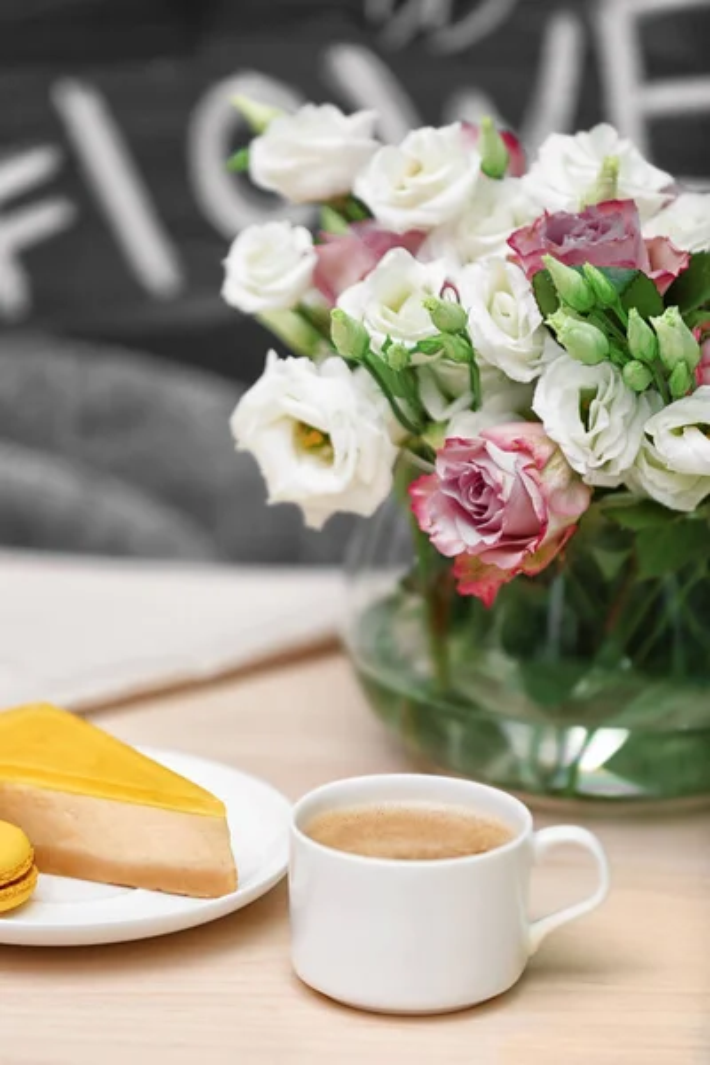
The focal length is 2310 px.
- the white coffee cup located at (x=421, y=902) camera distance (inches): 30
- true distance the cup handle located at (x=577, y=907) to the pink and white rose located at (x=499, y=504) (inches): 6
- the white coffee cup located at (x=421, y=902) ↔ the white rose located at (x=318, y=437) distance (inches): 8
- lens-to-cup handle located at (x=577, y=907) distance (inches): 31
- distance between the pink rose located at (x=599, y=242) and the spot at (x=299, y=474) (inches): 6
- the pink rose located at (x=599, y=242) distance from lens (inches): 32
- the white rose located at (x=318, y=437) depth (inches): 34
